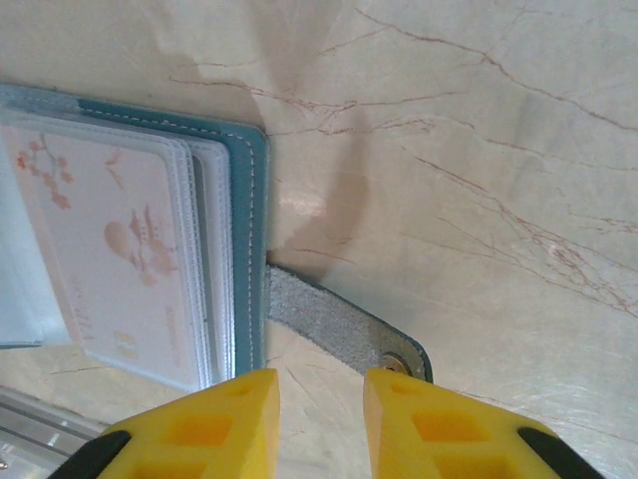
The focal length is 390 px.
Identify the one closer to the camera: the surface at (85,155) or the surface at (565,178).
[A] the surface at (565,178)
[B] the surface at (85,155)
A

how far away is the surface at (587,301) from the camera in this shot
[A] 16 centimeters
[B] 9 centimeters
B

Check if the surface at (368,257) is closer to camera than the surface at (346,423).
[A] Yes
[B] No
A

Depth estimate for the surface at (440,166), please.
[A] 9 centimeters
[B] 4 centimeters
A

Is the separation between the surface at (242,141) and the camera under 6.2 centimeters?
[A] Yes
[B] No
B

